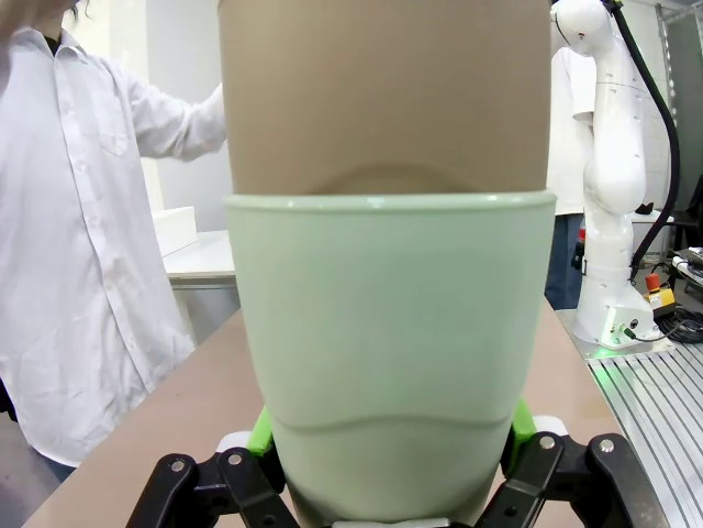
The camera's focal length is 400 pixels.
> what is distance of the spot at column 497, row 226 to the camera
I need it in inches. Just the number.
2.3
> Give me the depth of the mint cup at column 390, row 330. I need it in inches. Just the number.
2.5
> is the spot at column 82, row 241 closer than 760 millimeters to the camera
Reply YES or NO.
YES
